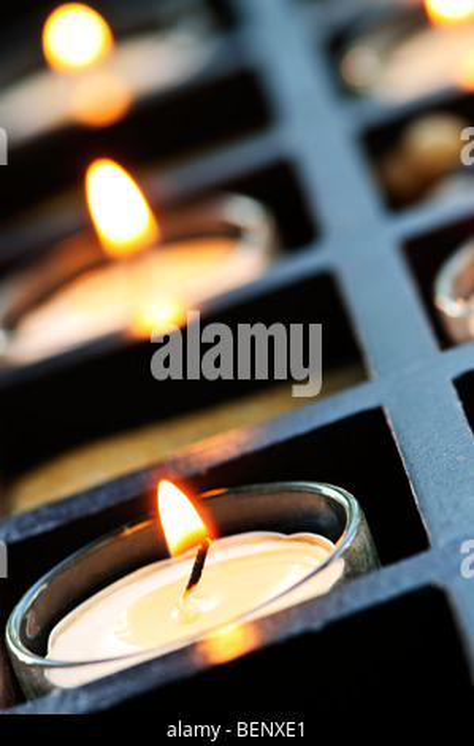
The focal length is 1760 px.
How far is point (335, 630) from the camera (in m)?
0.20
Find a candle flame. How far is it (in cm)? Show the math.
Position in the image: (119, 210)
Edges: (95, 161), (137, 251)
Apparent size = √((137 − 95)² + (251 − 161)²) = 99 px
True size ≈ 1.8 cm
Depth = focal length × true size / apparent size = 1760 × 1.8 / 99 = 32.0 cm
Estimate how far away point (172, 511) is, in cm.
22.7
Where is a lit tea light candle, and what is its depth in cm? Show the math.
Position in the image: (197, 583)
Edges: (13, 656), (362, 516)
Apparent size = √((362 − 13)² + (656 − 516)²) = 376 px
True size ≈ 4.8 cm
Depth = focal length × true size / apparent size = 1760 × 4.8 / 376 = 22.5 cm
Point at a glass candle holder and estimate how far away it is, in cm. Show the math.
Position in the image: (149, 546)
Edges: (7, 642), (359, 511)
Apparent size = √((359 − 7)² + (642 − 511)²) = 376 px
True size ≈ 4.9 cm
Depth = focal length × true size / apparent size = 1760 × 4.9 / 376 = 22.9 cm
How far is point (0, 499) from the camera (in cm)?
28.9
